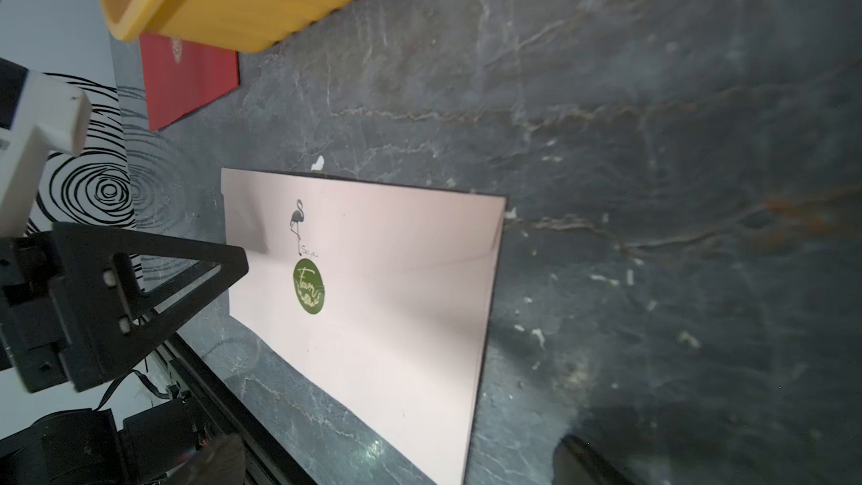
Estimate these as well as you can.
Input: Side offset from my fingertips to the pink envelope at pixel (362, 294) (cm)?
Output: 1.8 cm left, approximately.
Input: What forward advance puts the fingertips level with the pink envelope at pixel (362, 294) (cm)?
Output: The pink envelope at pixel (362, 294): 7.1 cm.
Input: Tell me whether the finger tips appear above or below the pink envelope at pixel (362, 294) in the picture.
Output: In the picture, the finger tips are below the pink envelope at pixel (362, 294).
